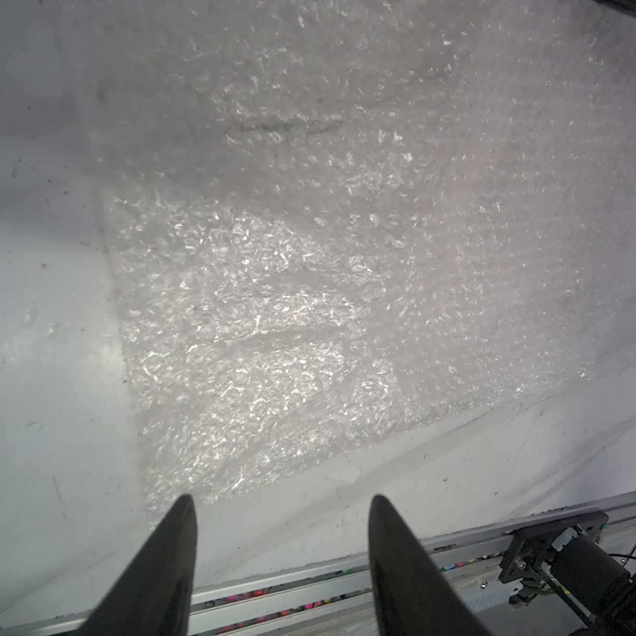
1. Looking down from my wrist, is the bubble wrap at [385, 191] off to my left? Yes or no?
No
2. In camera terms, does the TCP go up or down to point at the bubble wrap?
Up
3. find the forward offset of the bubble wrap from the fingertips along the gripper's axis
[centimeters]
13.4 centimeters
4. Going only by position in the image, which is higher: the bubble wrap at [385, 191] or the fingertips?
The bubble wrap at [385, 191]
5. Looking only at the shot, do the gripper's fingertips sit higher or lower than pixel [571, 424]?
Lower
